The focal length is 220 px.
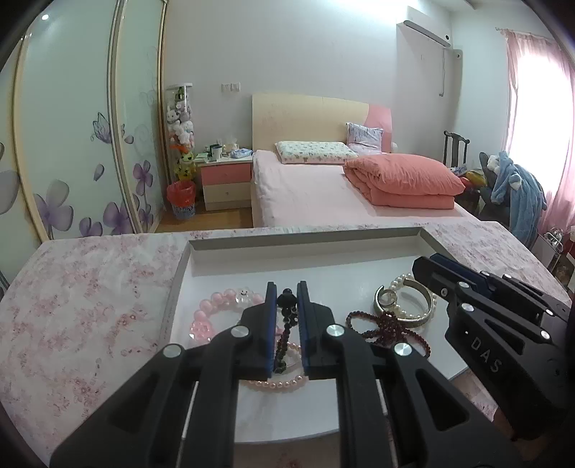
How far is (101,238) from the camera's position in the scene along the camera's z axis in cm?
28.7

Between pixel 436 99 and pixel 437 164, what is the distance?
1.777 meters

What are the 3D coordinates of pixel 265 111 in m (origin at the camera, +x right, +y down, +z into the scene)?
(-0.190, -1.125, 1.791)

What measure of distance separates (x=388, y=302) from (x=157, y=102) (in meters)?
2.232

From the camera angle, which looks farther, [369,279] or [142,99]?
[142,99]

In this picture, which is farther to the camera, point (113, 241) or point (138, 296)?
point (113, 241)

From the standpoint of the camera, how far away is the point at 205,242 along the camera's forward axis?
9.59 inches

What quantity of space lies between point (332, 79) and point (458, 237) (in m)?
2.085

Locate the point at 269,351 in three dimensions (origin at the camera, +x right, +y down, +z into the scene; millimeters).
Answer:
(-6, 41, 71)

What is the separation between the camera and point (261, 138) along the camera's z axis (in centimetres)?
191.0

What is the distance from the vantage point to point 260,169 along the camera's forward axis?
1.553 meters

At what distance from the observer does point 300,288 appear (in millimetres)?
112

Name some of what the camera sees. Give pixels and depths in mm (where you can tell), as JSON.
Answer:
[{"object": "pearl-and-gold bangle", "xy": [406, 300]}, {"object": "white tray", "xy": [305, 241], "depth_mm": 265}, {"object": "pink pearl bracelet", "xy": [284, 384]}, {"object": "red bin", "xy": [180, 199], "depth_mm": 1694}, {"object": "bed", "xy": [305, 187], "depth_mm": 1293}, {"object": "pink bead bracelet", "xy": [215, 306]}]

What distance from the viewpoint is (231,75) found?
1.593 metres

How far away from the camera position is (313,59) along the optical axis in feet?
5.300

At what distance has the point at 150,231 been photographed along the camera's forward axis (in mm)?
1543

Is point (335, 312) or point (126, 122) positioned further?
point (126, 122)

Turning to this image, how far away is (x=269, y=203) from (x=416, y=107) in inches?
90.85
